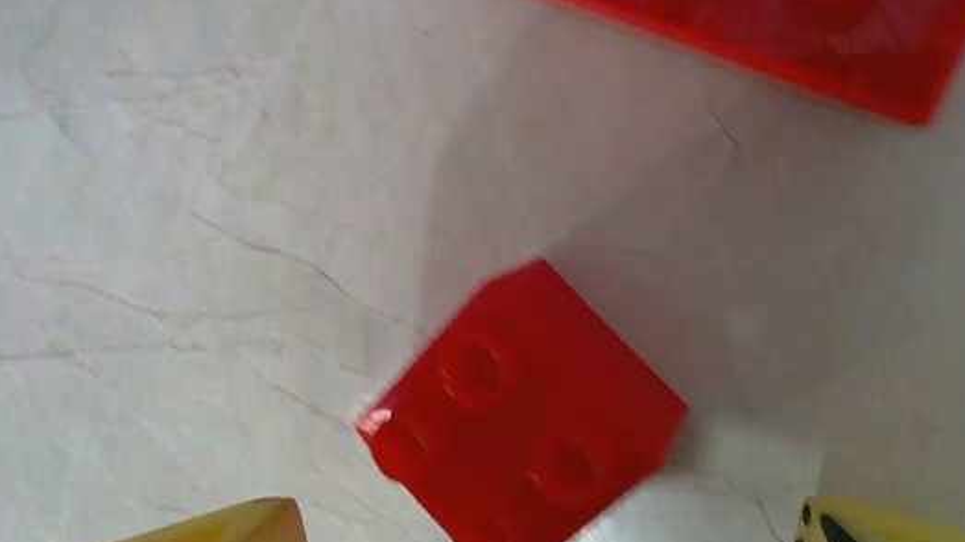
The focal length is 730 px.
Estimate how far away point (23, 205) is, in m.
0.144
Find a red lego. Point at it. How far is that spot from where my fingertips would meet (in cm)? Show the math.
Where the fingertips would meet: at (549, 535), depth ≈ 9.3 cm
Red lego: at (528, 417), depth ≈ 9.0 cm
Ahead = object depth - fingertip depth = 9.0 - 9.3 = -0.3 cm
Right of the fingertips ≈ -0.3 cm
Down from the fingertips ≈ -1.6 cm
Distance = √(ahead² + right² + down²) = √((-0.3)² + (-0.3)² + (-1.6)²) = 1.7 cm
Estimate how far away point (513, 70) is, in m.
0.105
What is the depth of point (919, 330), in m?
0.092
